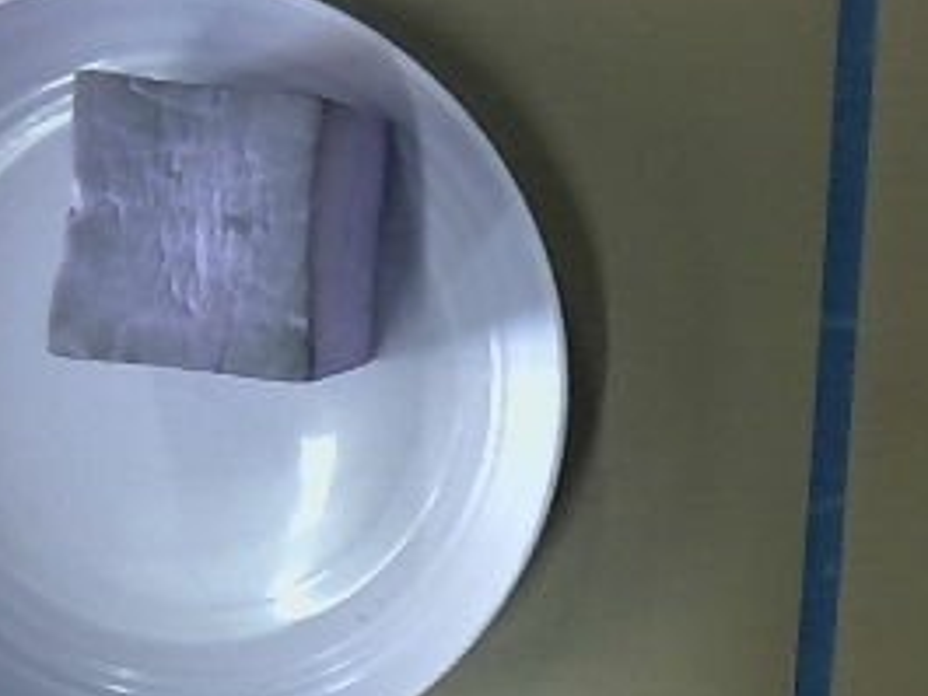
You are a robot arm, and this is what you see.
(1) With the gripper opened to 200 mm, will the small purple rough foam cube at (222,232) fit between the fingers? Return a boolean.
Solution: True
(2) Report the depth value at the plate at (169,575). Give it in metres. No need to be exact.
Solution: 0.42 m
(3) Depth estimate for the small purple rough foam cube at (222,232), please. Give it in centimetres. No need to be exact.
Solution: 35 cm
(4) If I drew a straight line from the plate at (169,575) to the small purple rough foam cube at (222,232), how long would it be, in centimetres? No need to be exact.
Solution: 11 cm
